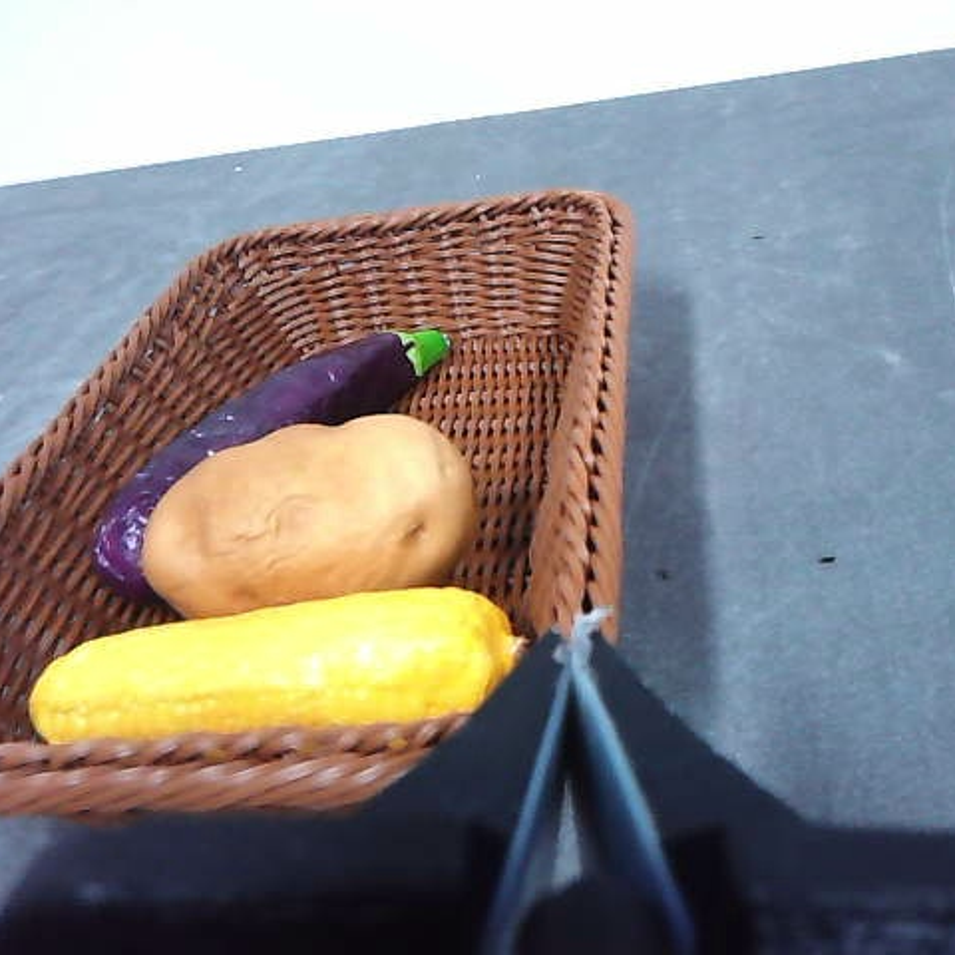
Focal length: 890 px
(1) Toward which side of the image, left or right, must the potato move to be horizontally centred?
Solution: right
(2) Which horizontal direction does the potato take toward the brown wicker basket at <520, 277> in this image, right or left?
Solution: right
(3) Toward the purple eggplant: does the yellow corn cob go closer to the camera or farther from the camera?
Solution: farther
(4) How must the brown wicker basket at <520, 277> translate in the camera frame (left/right, up/down, forward/back) to arrive where the yellow corn cob at <392, 655> is? (in cm)
Solution: left by 1.8, down by 13.2, back by 18.5
(5) If the brown wicker basket at <520, 277> were picked up and set down at the purple eggplant, which way would it have moved across the image: left or right?
Solution: left
